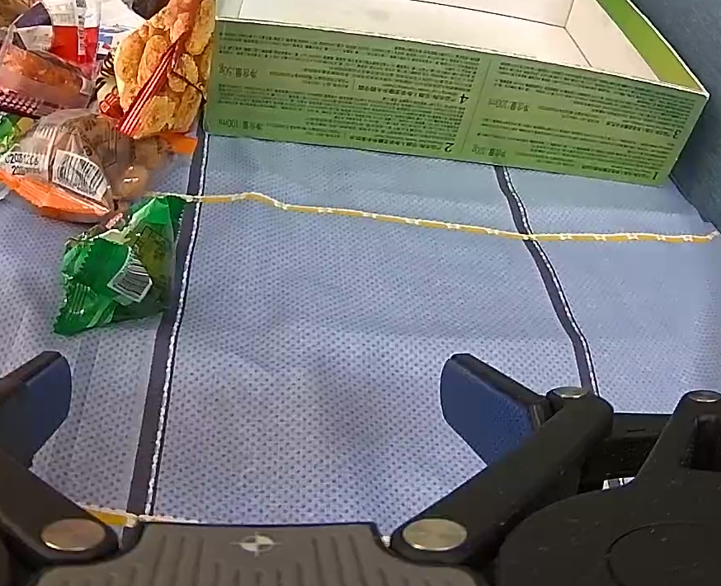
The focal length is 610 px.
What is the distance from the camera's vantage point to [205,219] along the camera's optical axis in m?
0.262

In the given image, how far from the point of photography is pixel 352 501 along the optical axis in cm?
18.6

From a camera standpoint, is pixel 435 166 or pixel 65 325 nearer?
pixel 65 325

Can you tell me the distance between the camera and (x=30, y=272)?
0.212 meters

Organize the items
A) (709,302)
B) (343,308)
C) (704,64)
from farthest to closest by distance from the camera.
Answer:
(704,64) → (709,302) → (343,308)

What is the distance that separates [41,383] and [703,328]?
281 millimetres

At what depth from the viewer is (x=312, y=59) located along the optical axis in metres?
0.276

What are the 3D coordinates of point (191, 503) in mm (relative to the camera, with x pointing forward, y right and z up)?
(174, -48, -65)

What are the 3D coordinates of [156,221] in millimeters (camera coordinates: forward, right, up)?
(203, -70, 24)

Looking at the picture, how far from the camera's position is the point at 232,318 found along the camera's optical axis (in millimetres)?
225

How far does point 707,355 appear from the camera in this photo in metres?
0.257

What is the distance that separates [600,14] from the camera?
41.5 centimetres

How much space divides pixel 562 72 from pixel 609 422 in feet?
0.798

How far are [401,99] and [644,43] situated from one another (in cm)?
19.6

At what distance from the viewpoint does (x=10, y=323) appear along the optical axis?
19.5 cm

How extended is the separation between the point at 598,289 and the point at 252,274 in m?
0.161

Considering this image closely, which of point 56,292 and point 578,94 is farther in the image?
point 578,94

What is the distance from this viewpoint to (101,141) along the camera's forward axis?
0.219 meters

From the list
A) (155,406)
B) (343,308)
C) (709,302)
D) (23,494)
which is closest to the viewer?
(23,494)

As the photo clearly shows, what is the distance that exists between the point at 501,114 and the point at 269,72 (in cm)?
12.1

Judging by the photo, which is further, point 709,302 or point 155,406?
point 709,302

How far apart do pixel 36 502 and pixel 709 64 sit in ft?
1.351

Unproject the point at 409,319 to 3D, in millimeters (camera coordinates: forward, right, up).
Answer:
(244, 20, -11)
